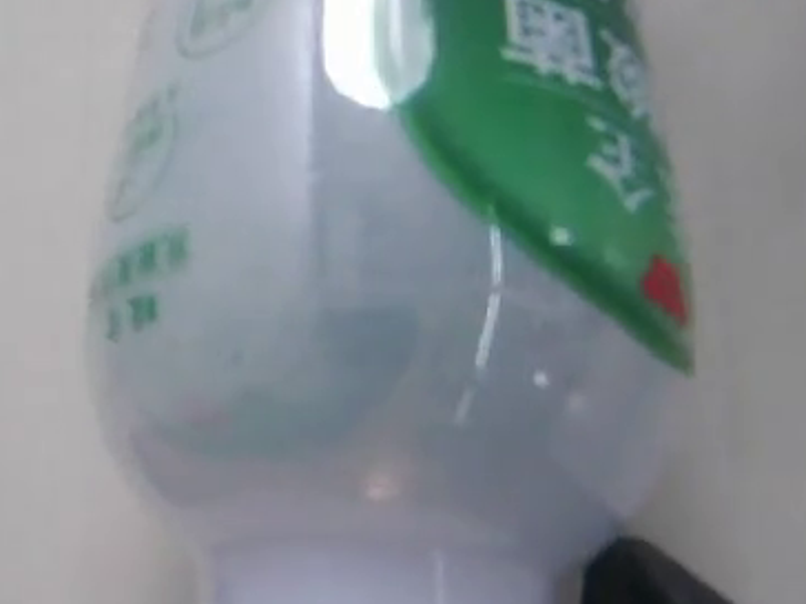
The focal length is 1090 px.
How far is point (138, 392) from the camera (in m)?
0.098
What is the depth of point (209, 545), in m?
0.098
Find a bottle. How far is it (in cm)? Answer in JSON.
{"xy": [295, 348], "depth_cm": 9.2}
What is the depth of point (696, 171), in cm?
14.9
